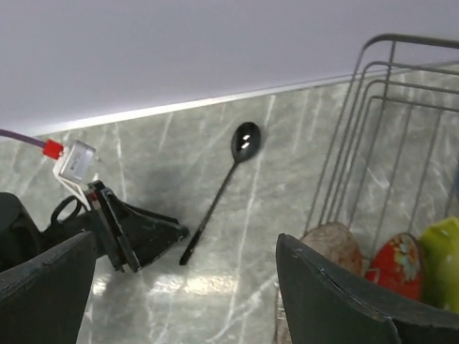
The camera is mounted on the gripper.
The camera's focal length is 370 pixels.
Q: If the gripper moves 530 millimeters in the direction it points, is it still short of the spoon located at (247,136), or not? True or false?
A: False
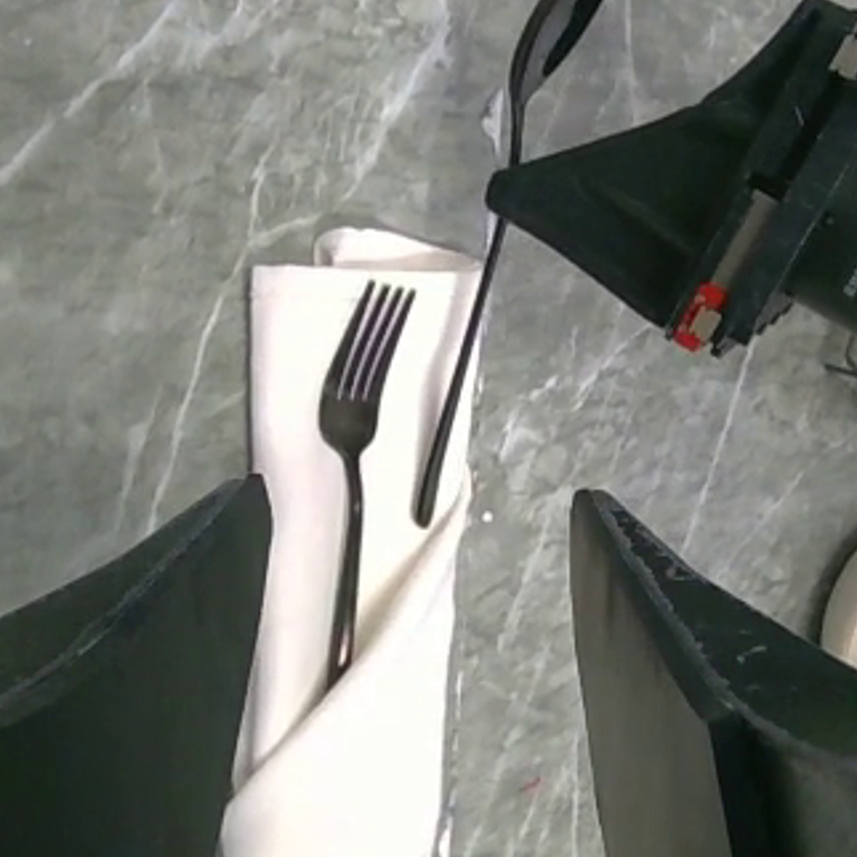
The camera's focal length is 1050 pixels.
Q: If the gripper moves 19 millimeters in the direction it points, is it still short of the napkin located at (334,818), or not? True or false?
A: True
